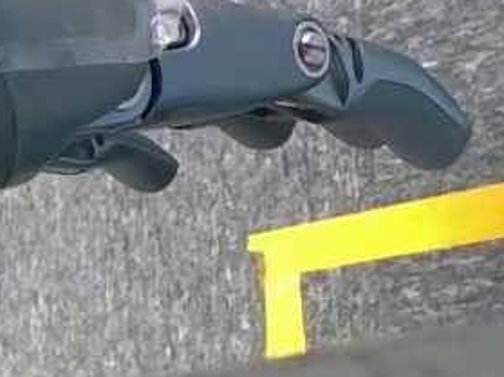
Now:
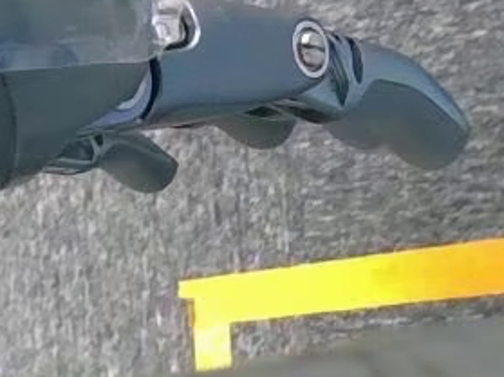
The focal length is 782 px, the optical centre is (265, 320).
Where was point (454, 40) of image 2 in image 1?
out of view
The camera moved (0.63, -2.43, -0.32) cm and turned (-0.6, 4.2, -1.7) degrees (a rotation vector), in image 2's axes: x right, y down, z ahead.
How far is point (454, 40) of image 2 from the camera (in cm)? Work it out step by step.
Match in image 1: out of view, so can't triangulate
Depth by eye ≈ 29.7 cm
